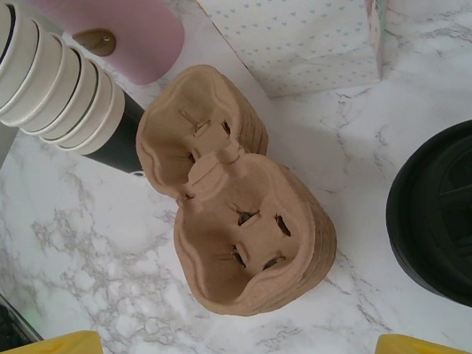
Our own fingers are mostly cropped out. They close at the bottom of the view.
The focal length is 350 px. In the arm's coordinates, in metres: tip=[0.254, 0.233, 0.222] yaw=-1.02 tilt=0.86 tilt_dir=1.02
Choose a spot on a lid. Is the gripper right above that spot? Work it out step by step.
Lid: at (453, 199)
Going straight down, the gripper lands at: (365, 335)
Offset right in the picture ~ 0.063 m
Offset up in the picture ~ 0.058 m
Picture right, in the arm's axes = (cos(yaw), sin(yaw)) = (cos(-1.02), sin(-1.02)) = (0.523, -0.852)
Picture up, in the arm's axes = (-sin(yaw), cos(yaw)) = (0.852, 0.523)
Move = offset right * picture right + offset up * picture up = 0.063 * (0.523, -0.852) + 0.058 * (0.852, 0.523) = (0.082, -0.023) m
Goal = tip + move = (0.254, 0.233) + (0.082, -0.023) = (0.336, 0.210) m
Length of the move = sqrt(0.082**2 + (-0.023)**2) = 0.085 m
Lined up (within 0.02 m)? 0.085 >= 0.02, so no
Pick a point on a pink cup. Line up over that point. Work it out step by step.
Pink cup: at (144, 33)
Going straight down, the gripper lands at: (365, 335)
Offset right in the picture ~ -0.200 m
Offset up in the picture ~ 0.334 m
Picture right, in the arm's axes = (cos(yaw), sin(yaw)) = (cos(-1.02), sin(-1.02)) = (0.523, -0.852)
Picture up, in the arm's axes = (-sin(yaw), cos(yaw)) = (0.852, 0.523)
Move = offset right * picture right + offset up * picture up = -0.200 * (0.523, -0.852) + 0.334 * (0.852, 0.523) = (0.180, 0.345) m
Goal = tip + move = (0.254, 0.233) + (0.180, 0.345) = (0.434, 0.578) m
Length of the move = sqrt(0.180**2 + 0.345**2) = 0.389 m
Lined up before moving (within 0.02 m)? 0.389 >= 0.02, so no
